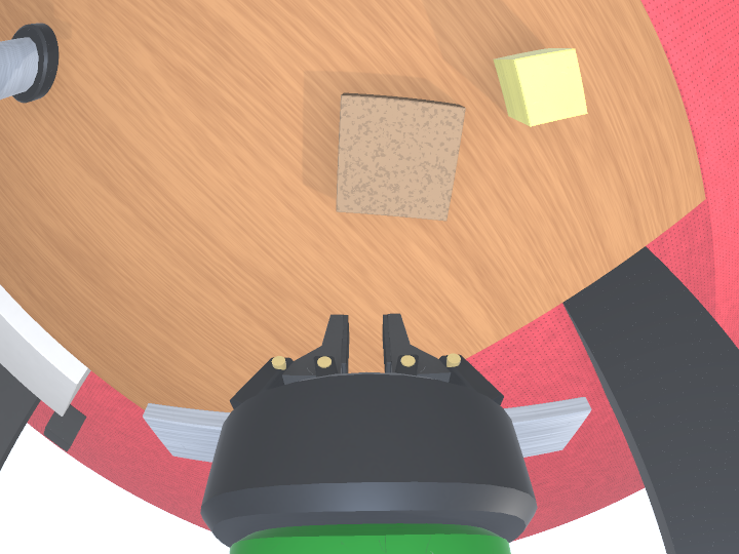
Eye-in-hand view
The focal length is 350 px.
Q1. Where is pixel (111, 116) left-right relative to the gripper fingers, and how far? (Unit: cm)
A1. left: 24.9 centimeters

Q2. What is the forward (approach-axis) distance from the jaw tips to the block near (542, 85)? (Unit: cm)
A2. around 13.4 centimeters

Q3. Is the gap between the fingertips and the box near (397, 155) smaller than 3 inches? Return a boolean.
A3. false

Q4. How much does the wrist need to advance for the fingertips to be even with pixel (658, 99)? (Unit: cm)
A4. around 17.7 centimeters

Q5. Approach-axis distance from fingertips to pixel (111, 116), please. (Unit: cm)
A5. around 20.2 centimeters

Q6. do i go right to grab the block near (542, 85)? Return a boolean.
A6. true

